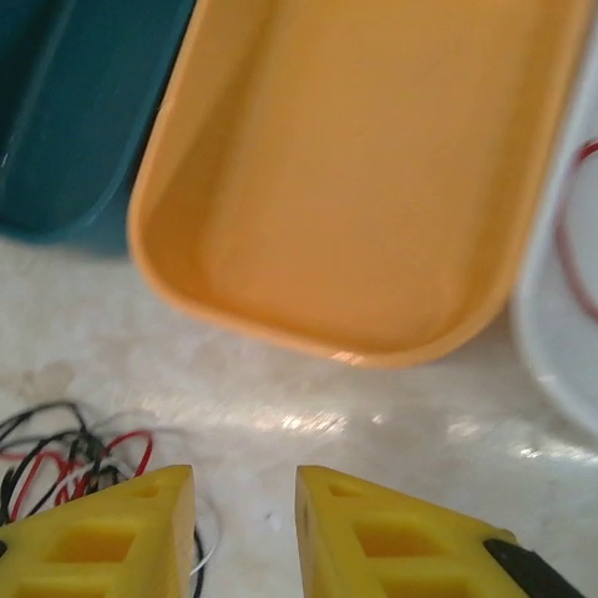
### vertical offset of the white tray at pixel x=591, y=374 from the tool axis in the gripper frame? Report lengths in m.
It's 0.047 m down.

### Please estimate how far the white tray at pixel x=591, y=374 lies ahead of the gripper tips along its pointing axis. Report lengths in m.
Approx. 0.107 m.

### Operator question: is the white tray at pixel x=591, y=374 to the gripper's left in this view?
No

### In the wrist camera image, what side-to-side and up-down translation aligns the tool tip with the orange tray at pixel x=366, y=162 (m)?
Approximately 0.066 m right and 0.027 m up.

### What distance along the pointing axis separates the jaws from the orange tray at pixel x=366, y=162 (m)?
About 0.197 m.

